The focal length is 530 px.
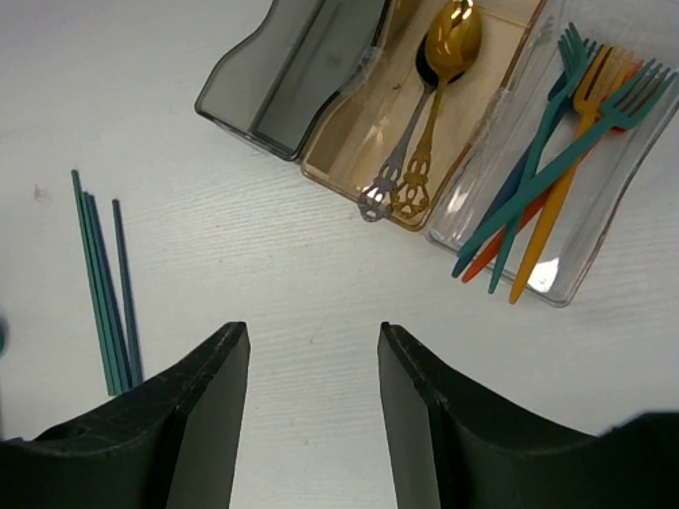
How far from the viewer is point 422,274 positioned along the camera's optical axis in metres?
0.35

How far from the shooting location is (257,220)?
380 millimetres

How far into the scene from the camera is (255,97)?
0.37m

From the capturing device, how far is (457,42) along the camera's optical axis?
327mm

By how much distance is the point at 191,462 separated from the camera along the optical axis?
3.45 inches

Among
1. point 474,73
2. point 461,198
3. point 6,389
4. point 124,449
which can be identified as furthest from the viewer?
point 6,389

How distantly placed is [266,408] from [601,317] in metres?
0.22

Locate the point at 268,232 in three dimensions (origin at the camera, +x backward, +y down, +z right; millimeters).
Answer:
(-377, -16, -51)

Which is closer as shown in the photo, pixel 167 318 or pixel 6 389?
pixel 167 318

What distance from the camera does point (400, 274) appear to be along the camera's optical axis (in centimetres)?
34.9

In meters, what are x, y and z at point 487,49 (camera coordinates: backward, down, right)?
(-0.346, -0.132, 0.094)

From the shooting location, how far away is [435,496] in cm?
8.0

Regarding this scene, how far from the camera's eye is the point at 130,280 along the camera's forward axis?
0.41 metres

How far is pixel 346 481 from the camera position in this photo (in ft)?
1.14

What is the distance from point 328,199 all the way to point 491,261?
13.1 cm

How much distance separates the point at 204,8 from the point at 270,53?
87 millimetres

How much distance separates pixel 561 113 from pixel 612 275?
98 millimetres

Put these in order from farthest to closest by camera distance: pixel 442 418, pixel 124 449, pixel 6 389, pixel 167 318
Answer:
pixel 6 389 > pixel 167 318 > pixel 442 418 > pixel 124 449

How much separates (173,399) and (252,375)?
0.29 metres

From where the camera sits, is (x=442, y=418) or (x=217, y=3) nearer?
(x=442, y=418)

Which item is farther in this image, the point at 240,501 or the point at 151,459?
the point at 240,501

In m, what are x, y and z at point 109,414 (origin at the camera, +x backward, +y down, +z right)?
(-0.081, 0.025, -0.036)

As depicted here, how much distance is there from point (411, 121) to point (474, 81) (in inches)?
2.43
